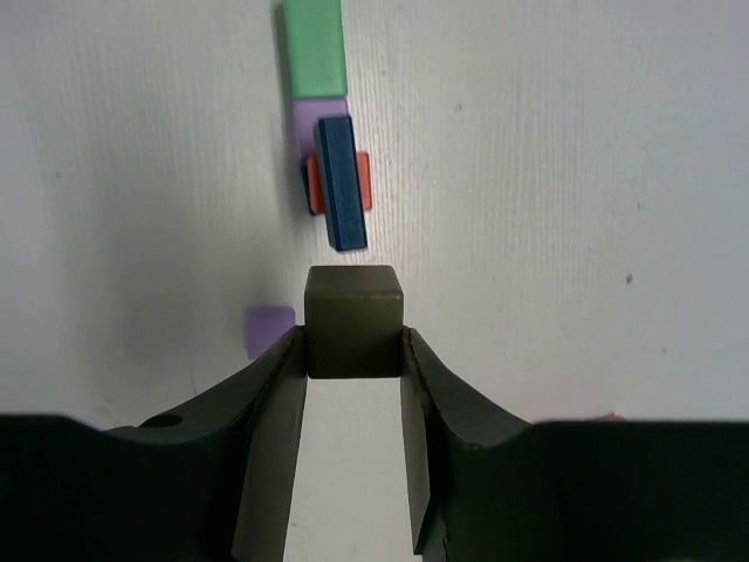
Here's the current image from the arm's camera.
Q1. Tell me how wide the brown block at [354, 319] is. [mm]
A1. 29 mm

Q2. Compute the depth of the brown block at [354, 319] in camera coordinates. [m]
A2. I'd estimate 0.14 m.

